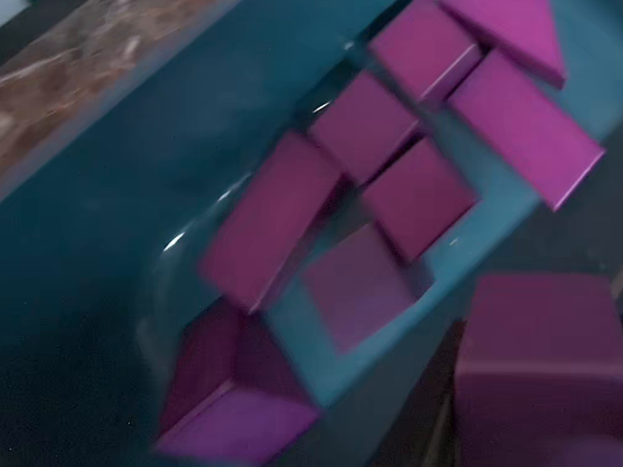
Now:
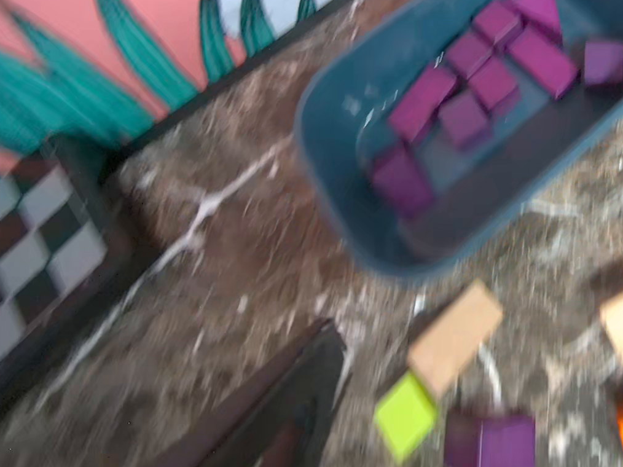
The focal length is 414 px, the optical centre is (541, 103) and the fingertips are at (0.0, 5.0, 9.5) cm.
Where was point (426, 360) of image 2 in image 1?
out of view
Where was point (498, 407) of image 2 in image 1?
out of view
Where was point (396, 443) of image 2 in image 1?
out of view
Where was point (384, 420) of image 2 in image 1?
out of view
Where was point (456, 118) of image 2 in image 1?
[337, 277]
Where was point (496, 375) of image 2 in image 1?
out of view
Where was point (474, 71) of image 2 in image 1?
[378, 168]
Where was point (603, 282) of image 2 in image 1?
out of view
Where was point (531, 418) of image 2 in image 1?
out of view
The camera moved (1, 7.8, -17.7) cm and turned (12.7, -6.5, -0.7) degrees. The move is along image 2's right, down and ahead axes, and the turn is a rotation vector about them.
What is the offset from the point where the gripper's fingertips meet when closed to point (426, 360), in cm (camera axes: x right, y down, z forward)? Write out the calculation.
In image 1: out of view, so can't triangulate
Depth by eye: about 26.2 cm
Right of the camera: about -7.2 cm
Down from the camera: about 15.2 cm
Offset = (right, down, depth) - fingertips = (-7.2, 15.2, 26.2) - (0.0, 5.0, 9.5) = (-7.2, 10.2, 16.7) cm
Between the fingers? no
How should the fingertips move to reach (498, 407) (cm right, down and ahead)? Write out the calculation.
In image 1: out of view, so can't triangulate
Depth by eye: about 26.8 cm
Right of the camera: about -2.8 cm
Down from the camera: about 18.4 cm
Offset = (right, down, depth) - fingertips = (-2.8, 18.4, 26.8) - (0.0, 5.0, 9.5) = (-2.8, 13.4, 17.3) cm
Between the fingers? no
